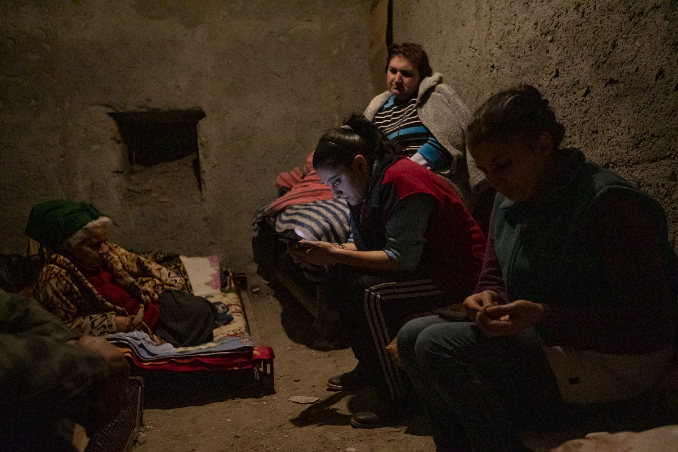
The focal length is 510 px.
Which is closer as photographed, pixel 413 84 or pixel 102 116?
pixel 413 84

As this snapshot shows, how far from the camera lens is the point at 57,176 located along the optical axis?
4113 millimetres

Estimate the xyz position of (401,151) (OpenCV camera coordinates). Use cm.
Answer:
(31, -37, 257)

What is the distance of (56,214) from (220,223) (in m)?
1.80

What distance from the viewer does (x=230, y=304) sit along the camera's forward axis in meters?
3.54

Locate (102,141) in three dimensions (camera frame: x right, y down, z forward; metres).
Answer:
(-1.92, -0.69, 4.16)

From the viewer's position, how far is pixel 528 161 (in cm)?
141

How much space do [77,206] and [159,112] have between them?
1708mm

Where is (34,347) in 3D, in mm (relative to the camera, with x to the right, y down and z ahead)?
(-630, 252, 1061)

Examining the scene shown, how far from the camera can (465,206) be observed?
2.20m

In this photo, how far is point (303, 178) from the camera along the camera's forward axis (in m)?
4.04

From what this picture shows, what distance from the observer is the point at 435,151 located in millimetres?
2955

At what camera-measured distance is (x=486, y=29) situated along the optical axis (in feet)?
9.20

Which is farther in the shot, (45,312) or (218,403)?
(218,403)

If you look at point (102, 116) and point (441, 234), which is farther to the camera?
point (102, 116)

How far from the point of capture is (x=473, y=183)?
2855 mm

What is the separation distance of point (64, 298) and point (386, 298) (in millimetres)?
1691

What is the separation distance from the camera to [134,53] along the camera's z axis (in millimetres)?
4109

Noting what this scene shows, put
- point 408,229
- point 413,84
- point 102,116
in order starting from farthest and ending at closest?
point 102,116 → point 413,84 → point 408,229

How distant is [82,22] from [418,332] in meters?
3.82

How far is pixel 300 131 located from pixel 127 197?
5.10 ft

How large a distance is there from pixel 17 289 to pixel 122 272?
2.62ft

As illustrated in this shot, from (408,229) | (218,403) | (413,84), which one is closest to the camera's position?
(408,229)
